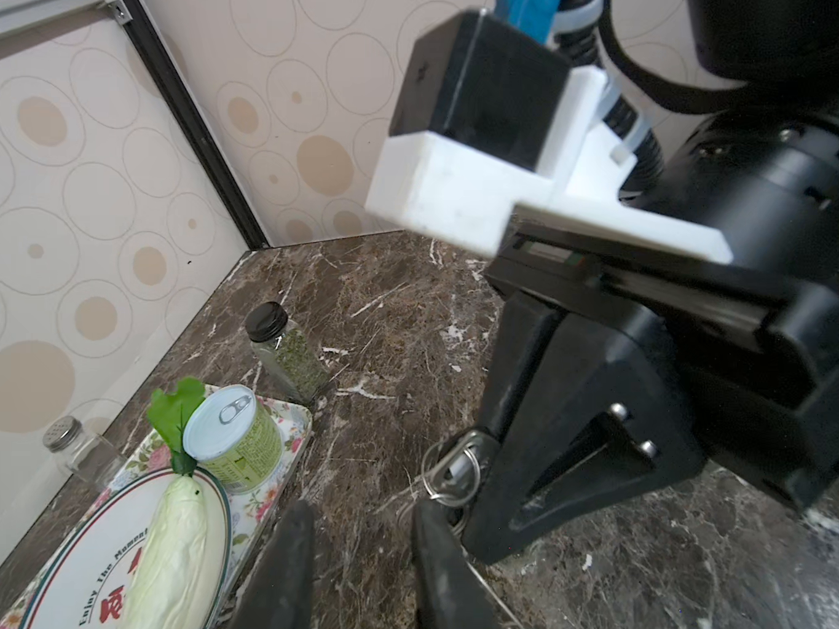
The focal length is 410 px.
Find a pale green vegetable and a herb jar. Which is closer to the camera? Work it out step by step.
Pale green vegetable: pixel (158, 597), depth ≈ 30.1 cm
Herb jar: pixel (281, 346), depth ≈ 41.1 cm
Compare the depths: 30.1 < 41.1
Closer to the camera: pale green vegetable
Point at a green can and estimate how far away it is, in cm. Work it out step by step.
Position in the image: (232, 430)
Edges: (201, 404), (271, 473)
Span in pixels = √((271 - 201)² + (473 - 404)²) = 98 px
Physical span ≈ 9.3 cm
Distance = focal length × physical span / span in pixels = 410 × 9.3 / 98 = 38.9 cm
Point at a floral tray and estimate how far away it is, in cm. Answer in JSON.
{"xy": [252, 505], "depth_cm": 38.1}
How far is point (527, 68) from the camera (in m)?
0.086
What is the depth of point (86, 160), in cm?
58.1
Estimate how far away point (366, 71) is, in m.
0.586
